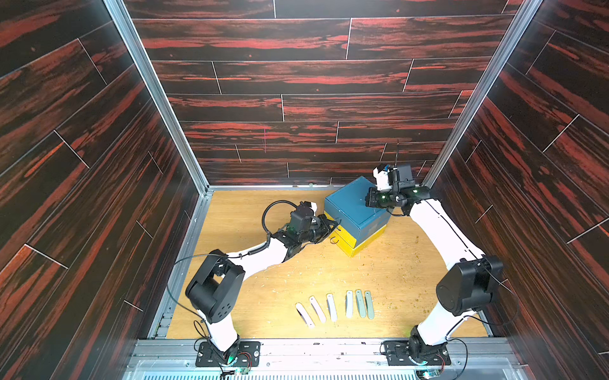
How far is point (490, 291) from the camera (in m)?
0.475
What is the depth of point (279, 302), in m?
0.864
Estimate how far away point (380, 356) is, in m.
0.751
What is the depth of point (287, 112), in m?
0.924
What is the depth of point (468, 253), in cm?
47.6
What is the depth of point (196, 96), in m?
0.885
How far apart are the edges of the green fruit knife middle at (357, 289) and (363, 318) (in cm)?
9.8
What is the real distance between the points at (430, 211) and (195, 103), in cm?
90.8
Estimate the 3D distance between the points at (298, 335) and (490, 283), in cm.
58.1
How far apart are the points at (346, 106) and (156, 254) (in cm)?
92.3
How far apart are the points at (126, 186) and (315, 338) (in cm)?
78.7
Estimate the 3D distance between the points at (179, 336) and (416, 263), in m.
0.926
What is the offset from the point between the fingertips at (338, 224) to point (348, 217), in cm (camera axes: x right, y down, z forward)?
3.2, -2.8, -2.6
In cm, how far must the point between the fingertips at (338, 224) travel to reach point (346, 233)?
5.4
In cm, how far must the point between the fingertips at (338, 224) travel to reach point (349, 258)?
19.7
